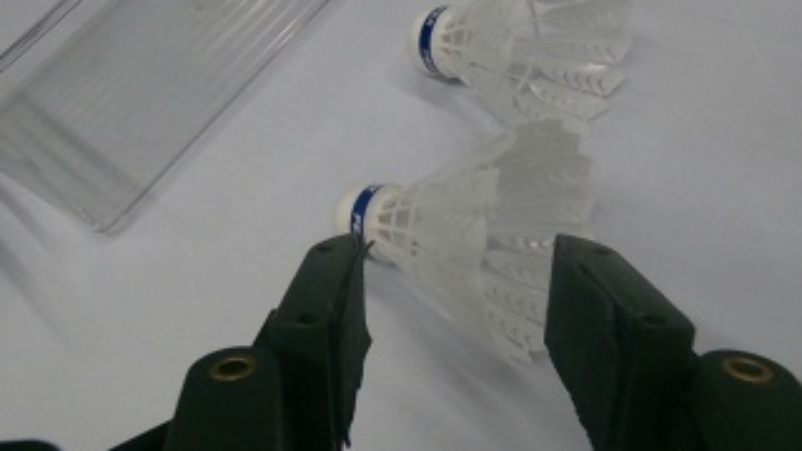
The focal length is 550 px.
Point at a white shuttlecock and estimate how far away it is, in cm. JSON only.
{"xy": [510, 58], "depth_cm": 17.2}
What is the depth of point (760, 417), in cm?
6.1
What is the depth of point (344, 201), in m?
0.180
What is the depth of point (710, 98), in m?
0.184
